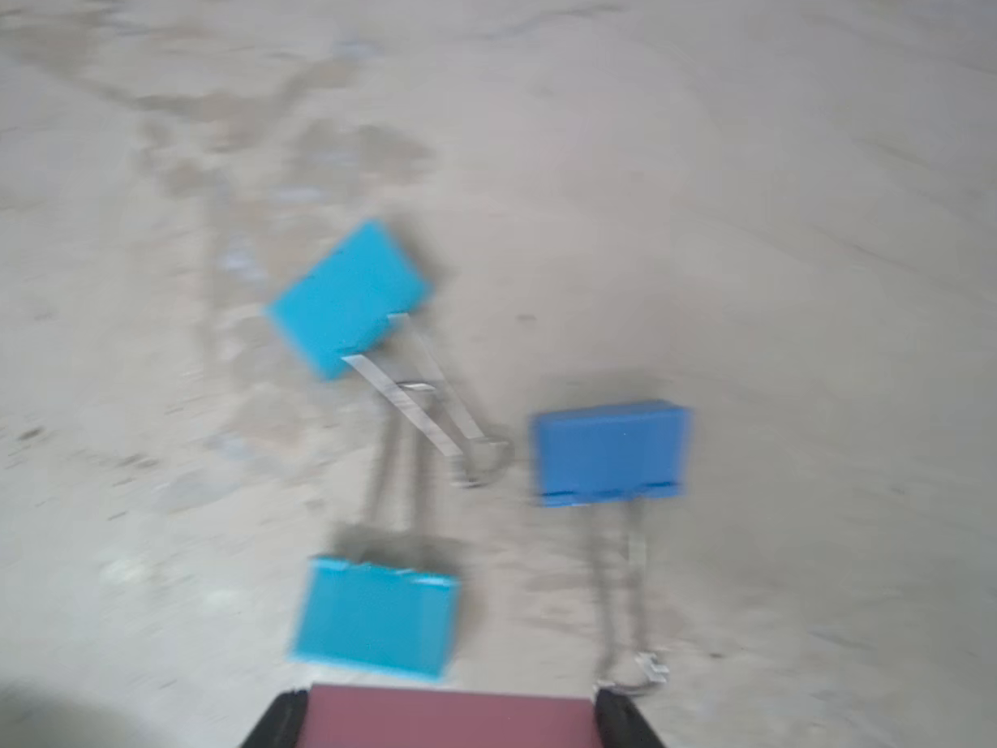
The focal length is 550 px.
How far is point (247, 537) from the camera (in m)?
0.21
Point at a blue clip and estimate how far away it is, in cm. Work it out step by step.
Location: (611, 452)
Edges: (537, 460), (685, 446)
Size in pixels = sqrt((685 - 537)^2 + (460 - 446)^2) = 149 px
Physical size: about 5.2 cm
Distance from the camera = focal length * physical size / size in pixels = 550 * 5.2 / 149 = 19.2 cm
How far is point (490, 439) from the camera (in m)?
0.21
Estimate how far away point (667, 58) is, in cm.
23.6
